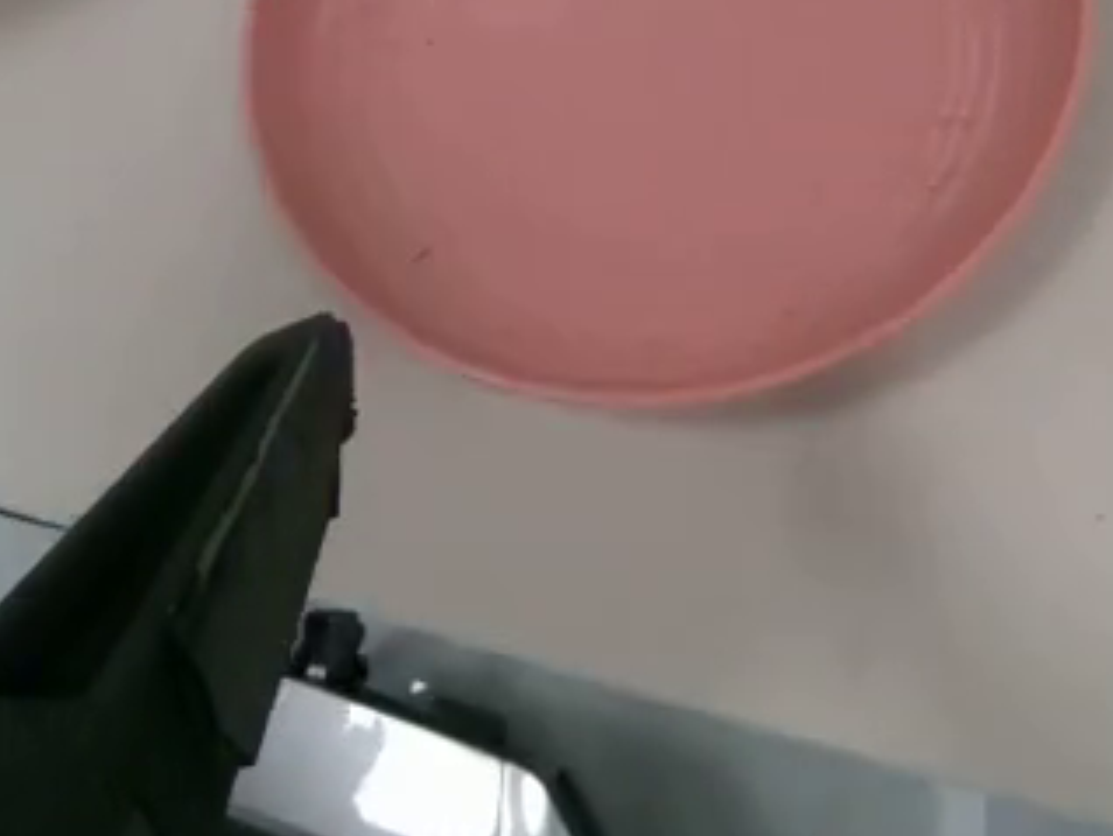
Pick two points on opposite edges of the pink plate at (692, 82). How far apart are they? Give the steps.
Real size ≈ 17.7 cm
Endpoints: (250, 82), (1079, 82)
Size in the image = 1079 − 250 = 829 px
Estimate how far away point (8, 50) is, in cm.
28.5
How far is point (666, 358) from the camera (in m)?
0.24
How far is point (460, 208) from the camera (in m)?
0.26
